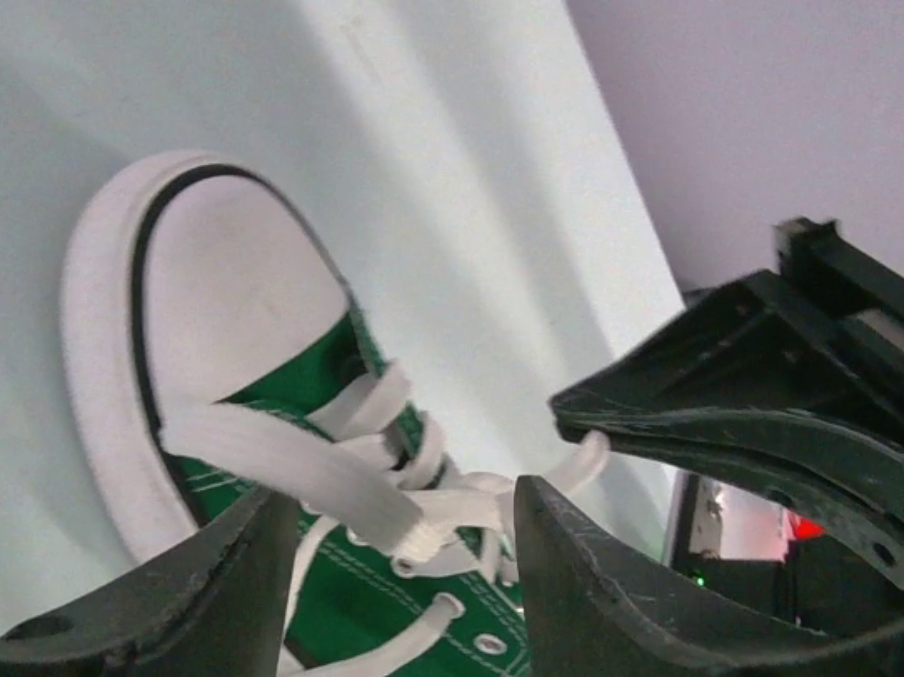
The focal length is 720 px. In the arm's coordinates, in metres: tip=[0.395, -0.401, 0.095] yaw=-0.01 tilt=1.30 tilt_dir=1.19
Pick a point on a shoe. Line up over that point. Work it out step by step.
Shoe: pixel (241, 392)
Where the gripper would land: (340, 493)
Error right in the image: about -0.008 m
Error up in the image: about 0.026 m
Image right, in the arm's axes = (cos(yaw), sin(yaw)) = (cos(-0.01), sin(-0.01)) = (1.000, -0.010)
Image up, in the arm's axes = (-sin(yaw), cos(yaw)) = (0.010, 1.000)
Move = error right * image right + error up * image up = -0.008 * (1.000, -0.010) + 0.026 * (0.010, 1.000) = (-0.008, 0.026) m
New position = tip + move = (0.395, -0.401) + (-0.008, 0.026) = (0.387, -0.375) m
Distance to move = sqrt((-0.008)^2 + 0.026^2) = 0.027 m
Lined up before the move (within 0.02 m)? 0.027 >= 0.02, so no
